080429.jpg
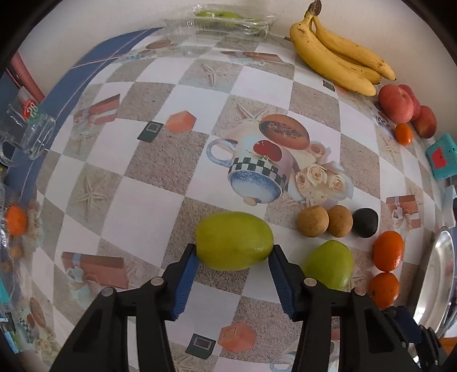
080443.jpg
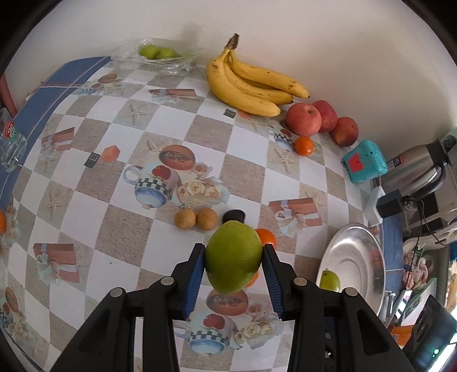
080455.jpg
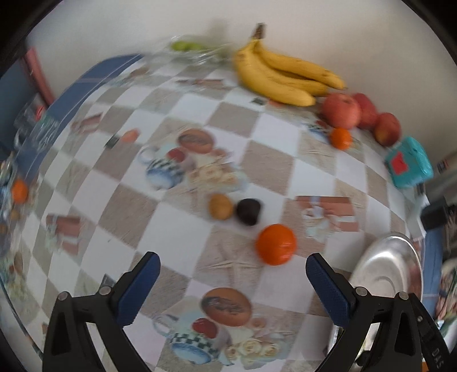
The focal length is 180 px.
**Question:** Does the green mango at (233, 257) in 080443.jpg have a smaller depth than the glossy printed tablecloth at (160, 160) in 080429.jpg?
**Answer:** Yes

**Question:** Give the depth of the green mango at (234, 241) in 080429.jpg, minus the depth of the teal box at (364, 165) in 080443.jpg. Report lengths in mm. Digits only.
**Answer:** -195

